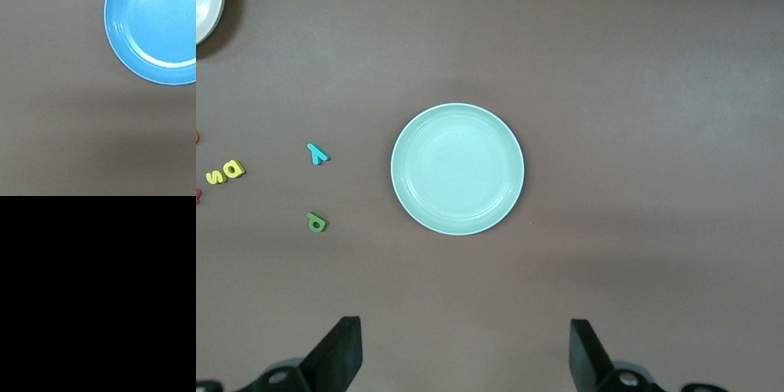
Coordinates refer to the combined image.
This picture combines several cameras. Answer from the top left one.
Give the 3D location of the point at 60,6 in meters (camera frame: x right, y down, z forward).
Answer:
(-0.055, -0.136, 0.568)

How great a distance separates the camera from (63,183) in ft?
2.07

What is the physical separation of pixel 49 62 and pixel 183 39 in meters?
0.20

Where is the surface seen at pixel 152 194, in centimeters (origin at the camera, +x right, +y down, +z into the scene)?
(8.7, 15.1, 60.8)

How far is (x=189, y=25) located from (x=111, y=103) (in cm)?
16.7

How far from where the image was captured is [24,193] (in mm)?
649

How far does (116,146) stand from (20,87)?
174mm

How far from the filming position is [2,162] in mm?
644

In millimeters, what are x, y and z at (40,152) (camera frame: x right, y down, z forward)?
(-86, 83, 627)

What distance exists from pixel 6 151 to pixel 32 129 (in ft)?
0.19

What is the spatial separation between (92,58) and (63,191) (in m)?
0.22

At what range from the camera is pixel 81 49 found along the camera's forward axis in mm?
577

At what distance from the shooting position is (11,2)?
0.58m

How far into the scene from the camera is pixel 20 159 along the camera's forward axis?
2.089 ft

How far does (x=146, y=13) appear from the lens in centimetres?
54.0

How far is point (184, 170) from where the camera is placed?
589 mm

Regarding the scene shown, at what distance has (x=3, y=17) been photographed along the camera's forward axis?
589mm
